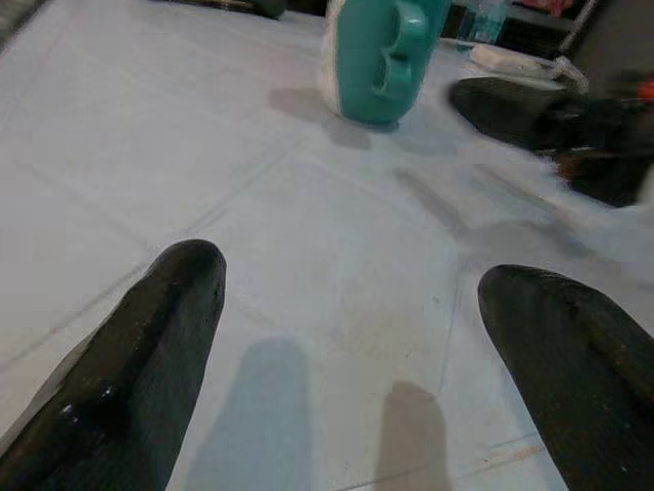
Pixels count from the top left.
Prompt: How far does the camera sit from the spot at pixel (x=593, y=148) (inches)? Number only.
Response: 7.4

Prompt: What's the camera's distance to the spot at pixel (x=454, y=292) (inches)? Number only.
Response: 7.2

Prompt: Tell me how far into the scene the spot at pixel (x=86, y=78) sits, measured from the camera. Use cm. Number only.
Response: 28.3

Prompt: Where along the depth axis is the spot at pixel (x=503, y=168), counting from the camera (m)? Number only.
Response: 0.314

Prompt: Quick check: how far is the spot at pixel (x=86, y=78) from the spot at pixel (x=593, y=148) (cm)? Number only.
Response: 31.3

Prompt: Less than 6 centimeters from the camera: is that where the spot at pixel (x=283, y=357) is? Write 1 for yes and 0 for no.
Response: 0

